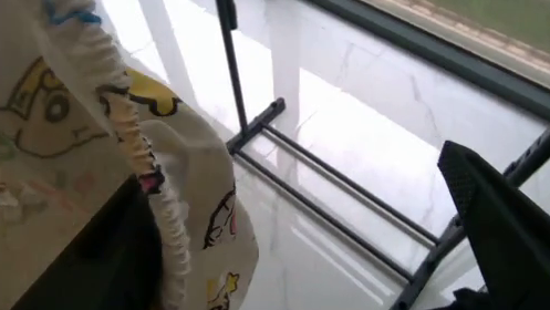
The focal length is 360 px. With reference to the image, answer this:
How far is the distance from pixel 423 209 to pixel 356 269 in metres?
0.283

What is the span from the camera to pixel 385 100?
1.305 meters

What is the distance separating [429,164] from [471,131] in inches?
8.12

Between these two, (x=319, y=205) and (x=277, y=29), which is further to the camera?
(x=277, y=29)

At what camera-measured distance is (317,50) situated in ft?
4.791

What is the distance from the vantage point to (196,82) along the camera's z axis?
144.3 cm

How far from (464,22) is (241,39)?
866 millimetres

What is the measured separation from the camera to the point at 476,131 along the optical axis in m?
1.206

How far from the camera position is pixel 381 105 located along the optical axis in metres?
1.296

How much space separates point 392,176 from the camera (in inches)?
45.56

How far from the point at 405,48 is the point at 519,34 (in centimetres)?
38.5

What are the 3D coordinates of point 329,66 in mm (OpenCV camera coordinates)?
(213, -347, 1411)

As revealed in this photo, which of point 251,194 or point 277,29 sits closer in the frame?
point 251,194

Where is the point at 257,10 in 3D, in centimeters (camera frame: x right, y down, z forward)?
(-8.0, -64.7, 160.8)

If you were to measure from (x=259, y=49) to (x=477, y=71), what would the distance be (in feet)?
2.763

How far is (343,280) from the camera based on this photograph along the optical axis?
1.012m

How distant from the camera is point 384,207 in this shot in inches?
43.17

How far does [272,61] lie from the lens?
145.7cm

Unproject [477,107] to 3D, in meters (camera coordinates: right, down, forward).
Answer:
(0.717, -0.167, 1.249)

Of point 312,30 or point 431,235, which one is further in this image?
point 312,30

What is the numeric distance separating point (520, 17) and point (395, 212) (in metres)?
0.771
